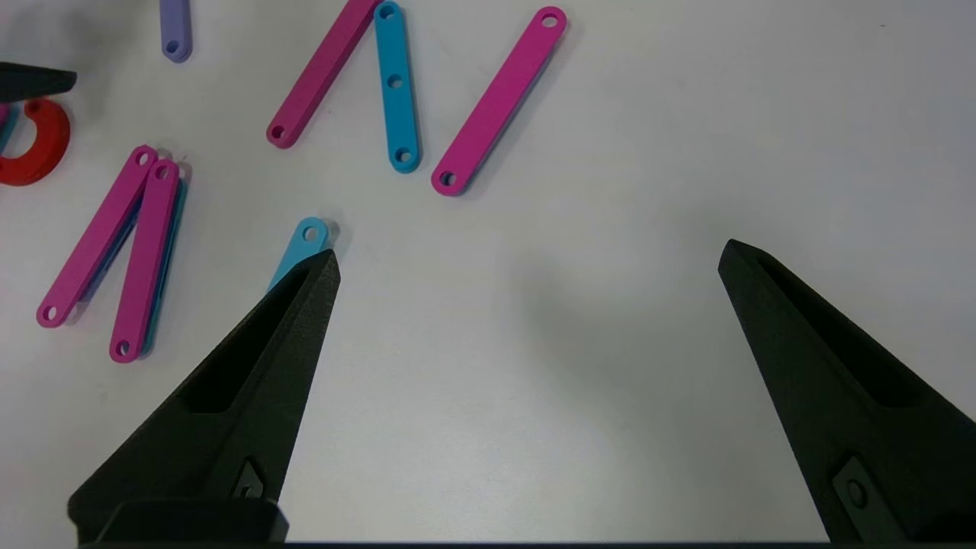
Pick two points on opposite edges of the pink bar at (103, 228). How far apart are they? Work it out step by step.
Real size ≈ 12.8 cm
Opposite edges: (45, 326), (152, 148)
Apparent size = √((152 − 45)² + (326 − 148)²) = 208 px
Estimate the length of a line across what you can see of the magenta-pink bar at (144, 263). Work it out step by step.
Real size ≈ 12.8 cm
Opposite edges: (123, 362), (168, 160)
Apparent size = √((168 − 123)² + (362 − 160)²) = 207 px
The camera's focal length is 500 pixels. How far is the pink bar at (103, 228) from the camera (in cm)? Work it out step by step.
Depth = focal length × real size ÷ apparent size = 500 × 12.8 ÷ 208 = 30.8 cm
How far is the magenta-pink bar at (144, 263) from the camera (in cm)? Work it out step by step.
Depth = focal length × real size ÷ apparent size = 500 × 12.8 ÷ 207 = 30.9 cm
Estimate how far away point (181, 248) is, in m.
0.315
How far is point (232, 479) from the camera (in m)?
0.071
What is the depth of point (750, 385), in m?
0.243
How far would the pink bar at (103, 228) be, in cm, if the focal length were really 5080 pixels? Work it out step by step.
Depth = focal length × real size ÷ apparent size = 5080 × 12.8 ÷ 208 = 312.6 cm
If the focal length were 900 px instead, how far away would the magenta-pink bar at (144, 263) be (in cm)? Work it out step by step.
Depth = focal length × real size ÷ apparent size = 900 × 12.8 ÷ 207 = 55.7 cm
